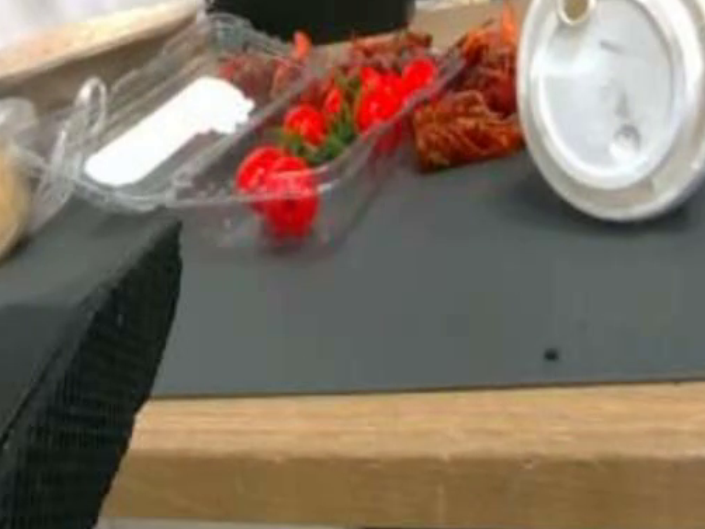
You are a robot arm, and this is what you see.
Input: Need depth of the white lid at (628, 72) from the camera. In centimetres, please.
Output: 26.3 cm.
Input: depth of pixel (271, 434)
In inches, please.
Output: 9.2 in.
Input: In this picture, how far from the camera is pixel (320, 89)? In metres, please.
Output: 0.467 m.
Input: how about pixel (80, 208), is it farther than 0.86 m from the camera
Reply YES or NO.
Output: NO.
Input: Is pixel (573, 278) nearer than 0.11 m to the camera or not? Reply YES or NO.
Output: NO.
